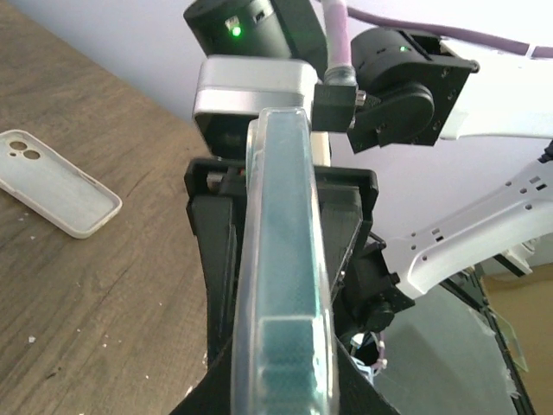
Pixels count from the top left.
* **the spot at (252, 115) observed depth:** 12 cm
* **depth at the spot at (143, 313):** 36 cm
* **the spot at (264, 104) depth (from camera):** 12 cm
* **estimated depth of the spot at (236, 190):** 17 cm
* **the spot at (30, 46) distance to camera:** 52 cm
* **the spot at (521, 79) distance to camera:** 23 cm
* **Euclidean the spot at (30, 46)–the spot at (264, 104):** 59 cm
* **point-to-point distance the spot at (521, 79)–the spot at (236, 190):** 21 cm
